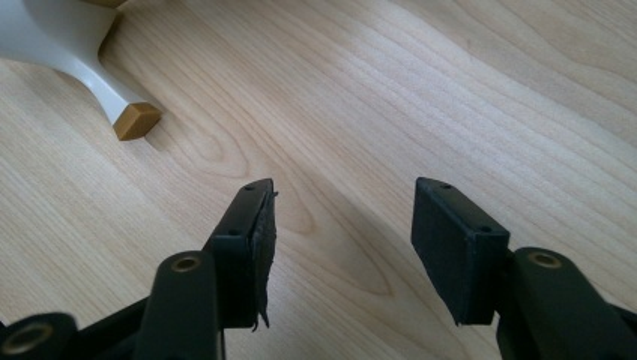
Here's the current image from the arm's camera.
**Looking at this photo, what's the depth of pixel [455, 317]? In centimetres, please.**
7.7 cm

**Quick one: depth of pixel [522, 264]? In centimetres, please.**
6.6 cm

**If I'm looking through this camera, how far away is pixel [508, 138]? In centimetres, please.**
13.4 cm

